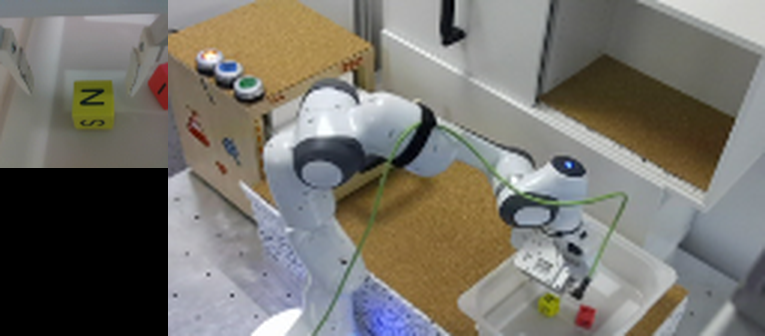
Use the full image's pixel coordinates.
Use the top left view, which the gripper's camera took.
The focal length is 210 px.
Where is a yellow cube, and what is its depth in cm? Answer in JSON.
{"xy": [92, 107], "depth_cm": 17.6}
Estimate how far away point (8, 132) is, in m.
0.198
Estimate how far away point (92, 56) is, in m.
0.246
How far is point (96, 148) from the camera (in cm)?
19.1
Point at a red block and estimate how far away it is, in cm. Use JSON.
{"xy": [160, 84], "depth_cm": 20.0}
